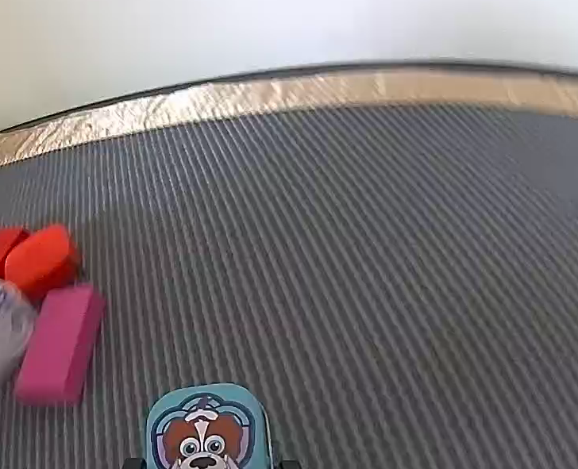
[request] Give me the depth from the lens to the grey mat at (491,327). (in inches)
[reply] around 7.7 in
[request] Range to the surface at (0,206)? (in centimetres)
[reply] around 36.0 cm
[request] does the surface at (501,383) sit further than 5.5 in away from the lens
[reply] yes
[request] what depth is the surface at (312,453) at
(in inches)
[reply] around 6.6 in
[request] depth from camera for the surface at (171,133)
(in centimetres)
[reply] around 36.6 cm
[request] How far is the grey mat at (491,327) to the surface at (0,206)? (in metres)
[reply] around 0.370 m
